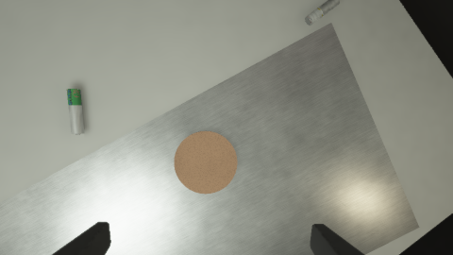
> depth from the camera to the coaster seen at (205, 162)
431 mm
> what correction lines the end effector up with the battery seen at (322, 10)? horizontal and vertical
right by 158 mm, then up by 174 mm
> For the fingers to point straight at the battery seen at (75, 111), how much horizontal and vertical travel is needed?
left by 198 mm, then up by 35 mm
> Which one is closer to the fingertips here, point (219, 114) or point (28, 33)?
point (219, 114)
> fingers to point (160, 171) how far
307 mm
